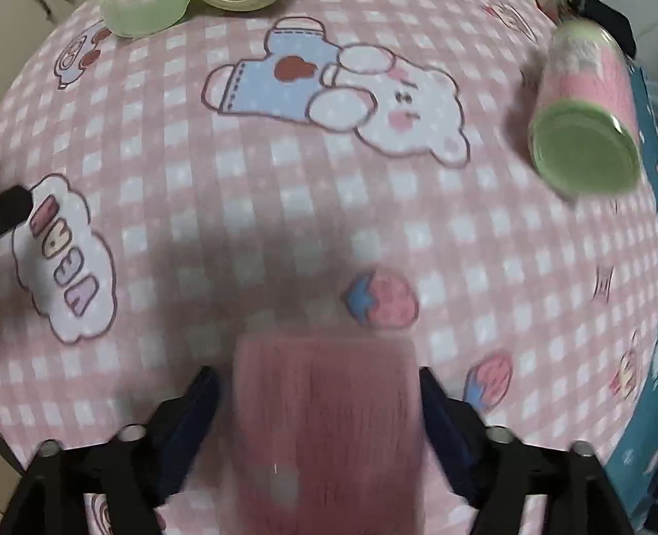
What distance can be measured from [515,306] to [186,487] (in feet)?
0.59

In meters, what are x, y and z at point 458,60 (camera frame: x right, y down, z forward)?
(0.083, -0.131, 0.157)

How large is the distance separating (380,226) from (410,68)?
10.0 cm

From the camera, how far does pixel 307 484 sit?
0.260 ft

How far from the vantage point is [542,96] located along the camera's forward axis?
123 millimetres

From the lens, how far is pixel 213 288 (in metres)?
0.12

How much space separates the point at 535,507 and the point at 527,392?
91 mm

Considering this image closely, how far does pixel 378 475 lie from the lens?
0.08 metres

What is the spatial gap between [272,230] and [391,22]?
0.519ft

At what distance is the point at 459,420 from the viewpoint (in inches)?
3.13

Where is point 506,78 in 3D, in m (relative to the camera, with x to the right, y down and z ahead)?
(0.119, -0.128, 0.161)

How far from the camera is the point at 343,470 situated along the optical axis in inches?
3.21

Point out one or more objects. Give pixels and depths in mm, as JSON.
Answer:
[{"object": "pink cup", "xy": [324, 459], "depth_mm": 83}, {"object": "pink checked table", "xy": [261, 202], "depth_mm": 130}]

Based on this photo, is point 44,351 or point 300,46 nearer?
point 44,351

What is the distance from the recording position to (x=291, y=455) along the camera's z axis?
0.272 ft

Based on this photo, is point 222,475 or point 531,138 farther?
point 531,138

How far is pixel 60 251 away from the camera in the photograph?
0.375 ft

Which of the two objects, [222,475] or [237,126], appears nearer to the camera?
[222,475]
